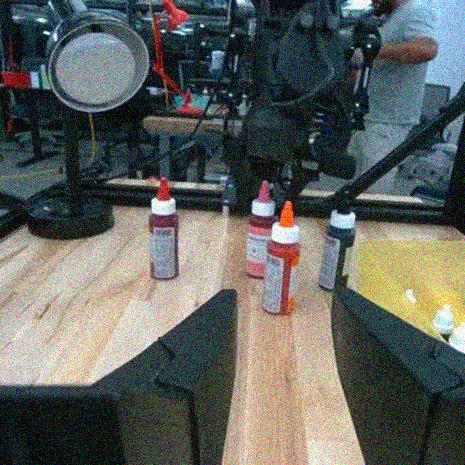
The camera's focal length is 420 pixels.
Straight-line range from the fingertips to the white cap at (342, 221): 0.381 m.
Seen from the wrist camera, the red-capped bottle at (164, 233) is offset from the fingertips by 0.110 m to the left.
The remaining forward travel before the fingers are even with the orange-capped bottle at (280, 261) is 0.295 m.
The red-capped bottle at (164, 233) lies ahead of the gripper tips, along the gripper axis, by 0.360 m.
